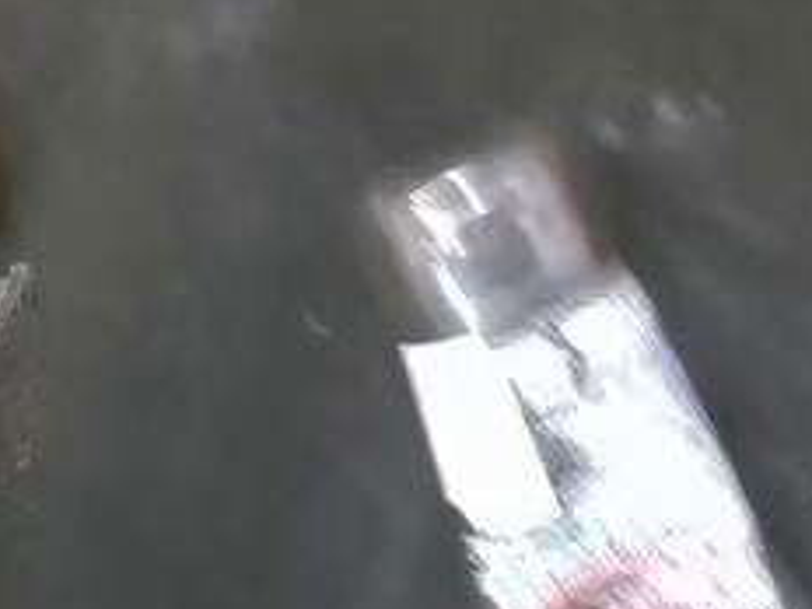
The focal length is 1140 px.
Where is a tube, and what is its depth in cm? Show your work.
Position in the image: (593, 491)
Edge pixels: (439, 481), (691, 387)
Size in pixels = √((691 - 439)² + (481 - 387)²) = 269 px
Real size ≈ 5.4 cm
Depth = focal length × real size / size in pixels = 1140 × 5.4 / 269 = 22.9 cm
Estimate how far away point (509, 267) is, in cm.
21.2
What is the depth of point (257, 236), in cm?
25.6
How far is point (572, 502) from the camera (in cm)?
22.6
